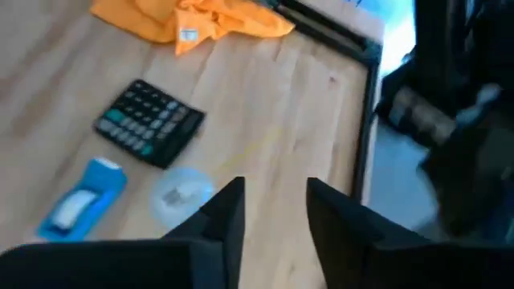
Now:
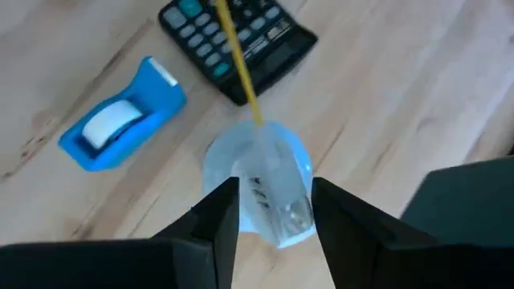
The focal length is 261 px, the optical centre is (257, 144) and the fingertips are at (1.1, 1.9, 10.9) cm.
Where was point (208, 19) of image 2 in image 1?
[129, 120]
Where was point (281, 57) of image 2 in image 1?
[185, 130]
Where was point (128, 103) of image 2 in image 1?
[84, 191]
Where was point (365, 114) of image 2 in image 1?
[254, 149]
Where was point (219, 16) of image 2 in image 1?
[136, 116]
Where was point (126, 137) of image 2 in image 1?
[87, 214]
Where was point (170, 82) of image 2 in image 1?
[113, 168]
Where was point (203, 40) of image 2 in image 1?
[129, 134]
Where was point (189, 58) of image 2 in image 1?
[122, 148]
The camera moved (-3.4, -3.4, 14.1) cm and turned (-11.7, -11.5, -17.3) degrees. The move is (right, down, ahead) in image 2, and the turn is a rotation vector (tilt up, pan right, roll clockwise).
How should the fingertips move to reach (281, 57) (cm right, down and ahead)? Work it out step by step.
Match in image 1: (185, 130)
Lens distortion: small
With the camera's turn undone = (185, 130) rotated by (11.7, 11.5, 17.3) degrees = (252, 64)
Shift in x = 252 - 281 = -29 px
Pixels from centre = 252 - 257 = -5 px
Depth = (focal length * move right - pixels from centre * move ahead) / shift = (261 * (-3.4) - (-5) * 14.1) / (-29) = (-887.4 - (-70.5)) / (-29) = -816.9 / (-29) = 28.2 cm
Right of the camera = (x - centre x) * depth / focal length = (281 - 257) * 28.2 / 261 = 2.6 cm
Down from the camera = (y - centre y) * depth / focal length = (57 - 144) * 28.2 / 261 = -9.4 cm
From the fingertips = (right, down, depth) - fingertips = (2.6, -9.4, 28.2) - (1.1, 1.9, 10.9) = (1.5, -11.3, 17.3) cm
Between the fingers? no
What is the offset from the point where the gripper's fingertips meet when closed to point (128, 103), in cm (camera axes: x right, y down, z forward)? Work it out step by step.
Match in image 1: (84, 191)
Lens distortion: small, but the parallax is too slight for a reliable depth
Depth ~ 24.4 cm
Right of the camera = (x - centre x) * depth / focal length = (128 - 257) * 24.4 / 261 = -12.1 cm
Down from the camera = (y - centre y) * depth / focal length = (103 - 144) * 24.4 / 261 = -3.8 cm
From the fingertips = (right, down, depth) - fingertips = (-12.1, -3.8, 24.4) - (1.1, 1.9, 10.9) = (-13.2, -5.7, 13.5) cm
Between the fingers? no
